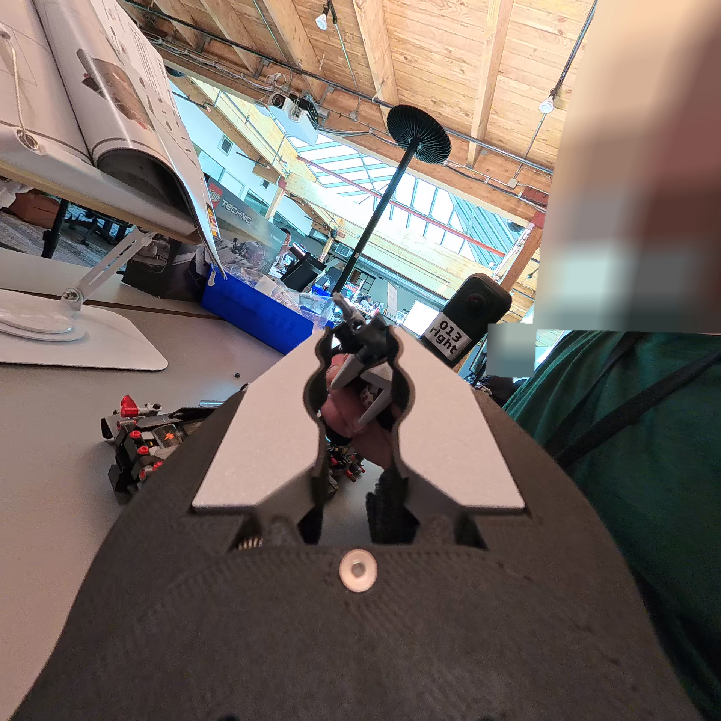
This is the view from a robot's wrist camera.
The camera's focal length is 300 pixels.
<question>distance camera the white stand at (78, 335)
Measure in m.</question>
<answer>0.34</answer>
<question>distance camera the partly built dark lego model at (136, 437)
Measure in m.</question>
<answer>0.20</answer>
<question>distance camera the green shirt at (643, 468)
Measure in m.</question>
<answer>0.22</answer>
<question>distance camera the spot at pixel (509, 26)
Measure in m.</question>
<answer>2.48</answer>
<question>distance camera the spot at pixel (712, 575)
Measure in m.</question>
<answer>0.17</answer>
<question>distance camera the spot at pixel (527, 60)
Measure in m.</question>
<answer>2.65</answer>
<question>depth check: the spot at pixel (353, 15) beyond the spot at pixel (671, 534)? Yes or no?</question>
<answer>yes</answer>
